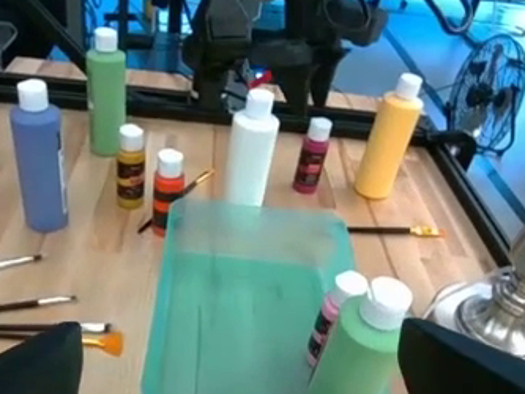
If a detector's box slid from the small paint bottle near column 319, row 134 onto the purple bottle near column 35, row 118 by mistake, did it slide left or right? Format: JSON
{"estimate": "left"}

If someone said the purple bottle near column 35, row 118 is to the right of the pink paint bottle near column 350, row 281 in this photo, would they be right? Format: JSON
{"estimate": "no"}

